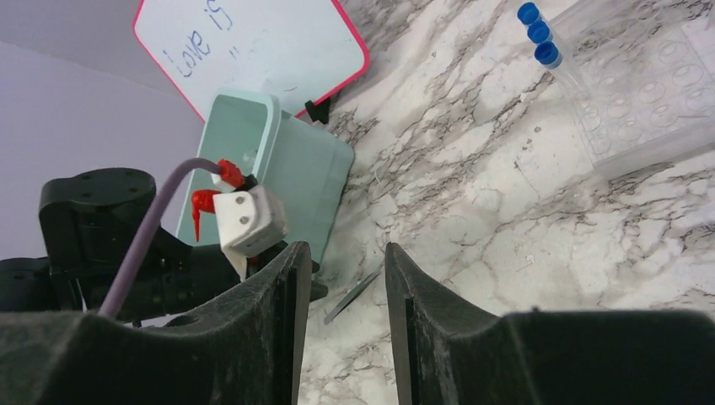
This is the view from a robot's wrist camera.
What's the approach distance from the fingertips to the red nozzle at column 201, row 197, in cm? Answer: 25.4 cm
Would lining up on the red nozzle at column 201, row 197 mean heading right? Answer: no
